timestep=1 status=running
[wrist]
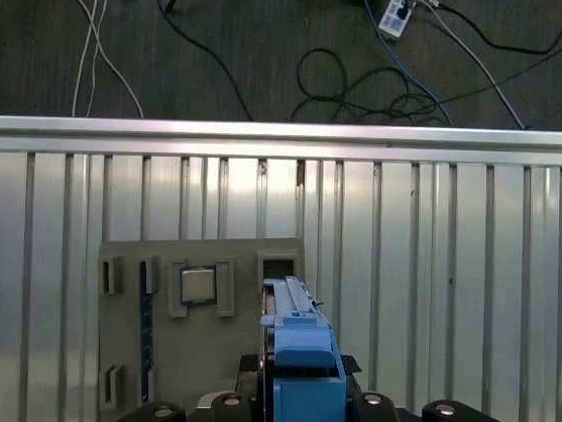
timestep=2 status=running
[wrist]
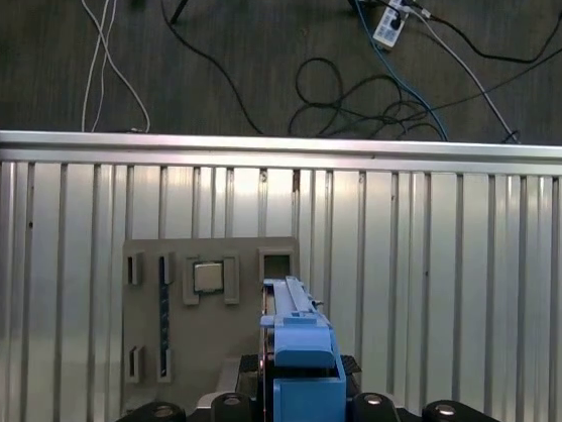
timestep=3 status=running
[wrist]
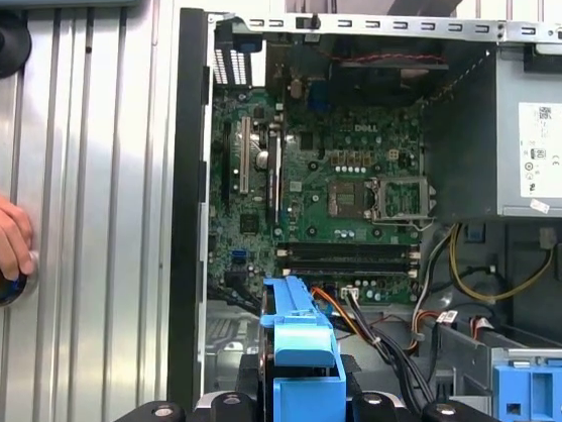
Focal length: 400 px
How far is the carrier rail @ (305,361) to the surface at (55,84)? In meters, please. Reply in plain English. About 0.497 m.
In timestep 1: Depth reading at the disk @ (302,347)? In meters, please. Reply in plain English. Close to 0.119 m.
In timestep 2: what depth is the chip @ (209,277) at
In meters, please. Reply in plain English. The camera is 0.460 m from the chip @ (209,277).
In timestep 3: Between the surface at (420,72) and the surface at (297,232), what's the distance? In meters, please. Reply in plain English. approx 0.206 m
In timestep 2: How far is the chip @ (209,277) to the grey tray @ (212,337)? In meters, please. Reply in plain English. Straight line: 0.073 m.
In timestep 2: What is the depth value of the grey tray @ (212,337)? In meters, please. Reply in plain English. Roughly 0.465 m from the viewpoint.
